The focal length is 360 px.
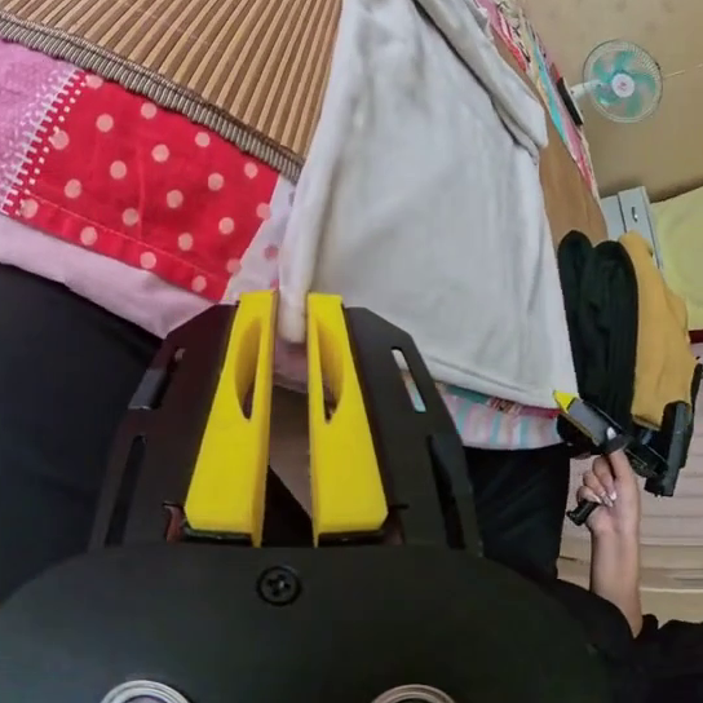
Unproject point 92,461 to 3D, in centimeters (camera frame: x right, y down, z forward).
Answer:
(-13.9, 6.6, 16.6)

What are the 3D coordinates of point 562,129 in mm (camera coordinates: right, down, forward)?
(991, -937, 1311)

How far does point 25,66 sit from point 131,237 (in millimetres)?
135

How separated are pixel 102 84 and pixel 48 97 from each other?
3.5 centimetres

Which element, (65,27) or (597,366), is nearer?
(65,27)

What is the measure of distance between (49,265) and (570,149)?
184.4cm

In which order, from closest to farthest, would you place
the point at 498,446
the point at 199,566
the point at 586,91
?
the point at 199,566, the point at 498,446, the point at 586,91

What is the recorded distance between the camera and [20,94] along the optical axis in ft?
0.381

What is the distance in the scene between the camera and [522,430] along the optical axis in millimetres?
720

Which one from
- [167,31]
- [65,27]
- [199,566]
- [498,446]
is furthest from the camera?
[498,446]

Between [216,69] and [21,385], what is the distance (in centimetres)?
24.3

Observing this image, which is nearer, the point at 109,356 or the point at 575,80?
the point at 109,356

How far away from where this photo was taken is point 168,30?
17.0 centimetres

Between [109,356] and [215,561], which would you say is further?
[109,356]

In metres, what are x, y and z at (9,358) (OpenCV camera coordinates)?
(-0.174, 0.010, 0.136)

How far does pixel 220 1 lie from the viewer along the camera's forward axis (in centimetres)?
19.7

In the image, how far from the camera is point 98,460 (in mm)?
169

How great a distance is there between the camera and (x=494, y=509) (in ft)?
2.392

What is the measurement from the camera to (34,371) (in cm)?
14.6

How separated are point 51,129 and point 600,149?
125.72 inches

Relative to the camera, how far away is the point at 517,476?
76.8cm

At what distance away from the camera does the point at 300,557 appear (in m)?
0.055

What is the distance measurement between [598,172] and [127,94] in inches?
131.34
